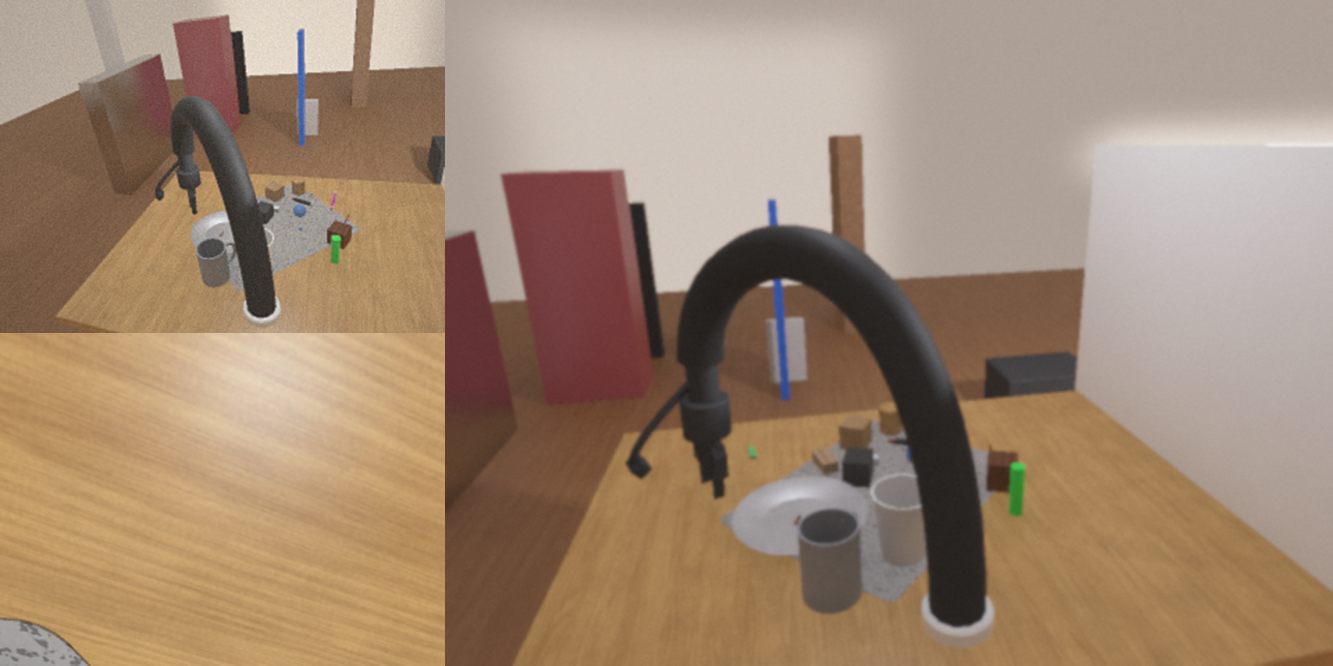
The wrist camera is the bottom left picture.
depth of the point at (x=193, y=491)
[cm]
10.7 centimetres

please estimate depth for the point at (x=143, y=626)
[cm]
12.8 centimetres

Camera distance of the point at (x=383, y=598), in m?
0.114 metres

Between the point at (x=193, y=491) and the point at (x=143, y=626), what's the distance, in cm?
4.0 centimetres

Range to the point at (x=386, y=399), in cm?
9.1 centimetres

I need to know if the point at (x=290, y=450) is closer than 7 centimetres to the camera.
no

